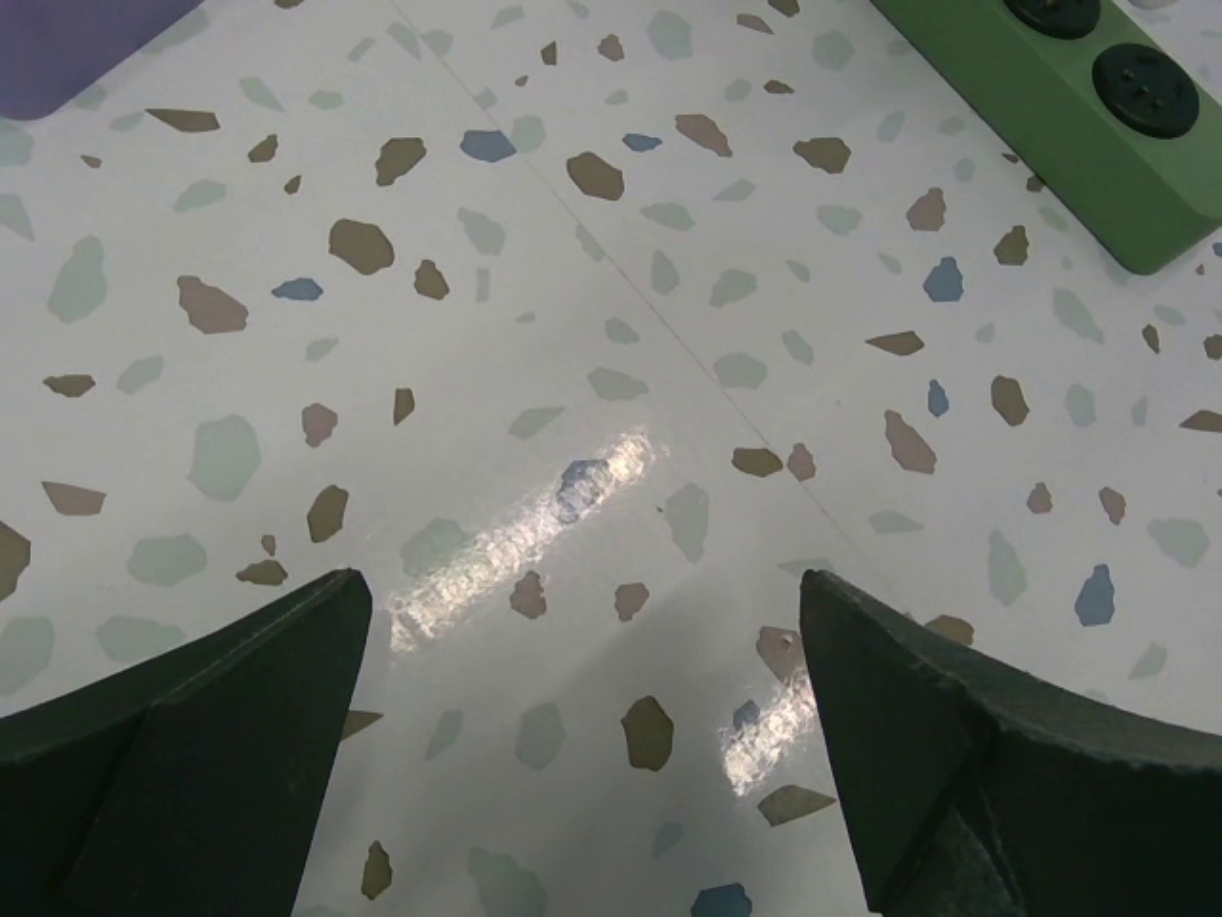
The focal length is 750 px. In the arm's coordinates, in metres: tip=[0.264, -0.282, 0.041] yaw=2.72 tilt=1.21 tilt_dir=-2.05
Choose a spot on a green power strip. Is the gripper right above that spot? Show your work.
Green power strip: at (1142, 186)
Where the gripper would land: (567, 613)
Gap right in the image ≈ 0.173 m
Gap up in the image ≈ 0.134 m
Image right, in the arm's axes = (cos(yaw), sin(yaw)) = (cos(2.72), sin(2.72)) = (-0.912, 0.409)
Image up, in the arm's axes = (-sin(yaw), cos(yaw)) = (-0.409, -0.912)
Move = gap right × image right + gap up × image up = 0.173 × (-0.912, 0.409) + 0.134 × (-0.409, -0.912) = (-0.213, -0.051) m
New position = tip + move = (0.264, -0.282) + (-0.213, -0.051) = (0.051, -0.333) m
Distance to move = √((-0.213)² + (-0.051)²) = 0.219 m
Lined up (within 0.02 m)? 0.219 ≥ 0.02, so no
